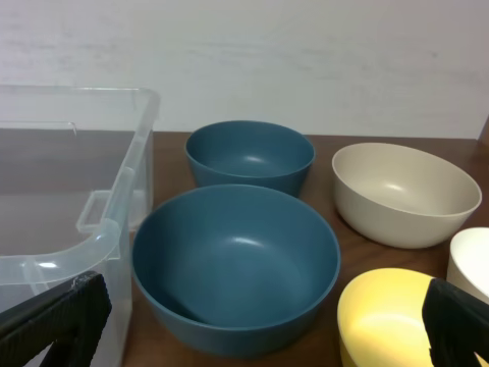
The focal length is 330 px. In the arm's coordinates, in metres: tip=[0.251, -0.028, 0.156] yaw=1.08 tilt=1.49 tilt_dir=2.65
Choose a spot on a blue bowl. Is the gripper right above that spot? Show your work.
Blue bowl: pixel (237, 255)
Going straight down, the gripper lands: below the picture
Error right in the picture ≈ -0.020 m
Error up in the picture ≈ 0.191 m
Picture right, in the arm's axes = (cos(yaw), sin(yaw)) = (cos(1.08), sin(1.08)) = (0.471, 0.882)
Picture up, in the arm's axes = (-sin(yaw), cos(yaw)) = (-0.882, 0.471)
Move = error right * picture right + error up * picture up = -0.020 * (0.471, 0.882) + 0.191 * (-0.882, 0.471) = (-0.178, 0.072) m
New position = tip + move = (0.251, -0.028) + (-0.178, 0.072) = (0.073, 0.044) m
Distance to move = sqrt((-0.178)^2 + 0.072^2) = 0.192 m
Lined up (within 0.02 m)? 0.192 >= 0.02, so no
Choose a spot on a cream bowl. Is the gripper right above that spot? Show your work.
Cream bowl: pixel (408, 198)
Going straight down, the gripper lands: below the picture
Error right in the picture ≈ 0.201 m
Error up in the picture ≈ 0.313 m
Picture right, in the arm's axes = (cos(yaw), sin(yaw)) = (cos(1.08), sin(1.08)) = (0.471, 0.882)
Picture up, in the arm's axes = (-sin(yaw), cos(yaw)) = (-0.882, 0.471)
Move = error right * picture right + error up * picture up = 0.201 * (0.471, 0.882) + 0.313 * (-0.882, 0.471) = (-0.181, 0.325) m
New position = tip + move = (0.251, -0.028) + (-0.181, 0.325) = (0.070, 0.297) m
Distance to move = sqrt((-0.181)^2 + 0.325^2) = 0.372 m
Lined up (within 0.02 m)? 0.372 >= 0.02, so no
